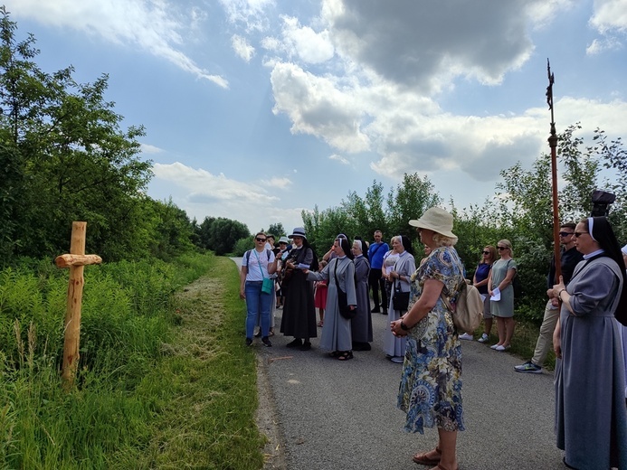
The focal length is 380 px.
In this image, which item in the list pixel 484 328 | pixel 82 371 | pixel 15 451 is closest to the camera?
pixel 15 451

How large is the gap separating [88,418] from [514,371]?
5.65 m

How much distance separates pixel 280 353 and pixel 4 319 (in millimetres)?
3993

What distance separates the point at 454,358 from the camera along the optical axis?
9.98 ft

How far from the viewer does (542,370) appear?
19.4 feet

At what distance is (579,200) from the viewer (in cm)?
831

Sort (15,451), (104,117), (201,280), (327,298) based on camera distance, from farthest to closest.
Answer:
1. (201,280)
2. (104,117)
3. (327,298)
4. (15,451)

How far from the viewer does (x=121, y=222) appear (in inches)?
578

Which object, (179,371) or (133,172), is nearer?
(179,371)

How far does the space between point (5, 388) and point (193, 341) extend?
134 inches

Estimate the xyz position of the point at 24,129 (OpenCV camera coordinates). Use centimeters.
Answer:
(-855, -312, 1138)

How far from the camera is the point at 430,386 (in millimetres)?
2955

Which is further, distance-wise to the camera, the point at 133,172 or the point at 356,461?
the point at 133,172

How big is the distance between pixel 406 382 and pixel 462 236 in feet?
36.3

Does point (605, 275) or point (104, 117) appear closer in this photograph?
point (605, 275)

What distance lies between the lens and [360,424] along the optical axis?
4004 mm

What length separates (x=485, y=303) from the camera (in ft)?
25.8

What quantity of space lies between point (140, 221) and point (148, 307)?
9242 millimetres

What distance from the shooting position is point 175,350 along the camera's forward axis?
20.2ft

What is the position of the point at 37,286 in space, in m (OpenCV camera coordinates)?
(-4.85, 0.90, 6.75)

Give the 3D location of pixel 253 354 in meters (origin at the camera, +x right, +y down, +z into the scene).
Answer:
(-1.00, 2.01, 6.45)

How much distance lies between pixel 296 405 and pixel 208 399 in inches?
39.8

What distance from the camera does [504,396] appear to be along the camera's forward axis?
4.86 metres
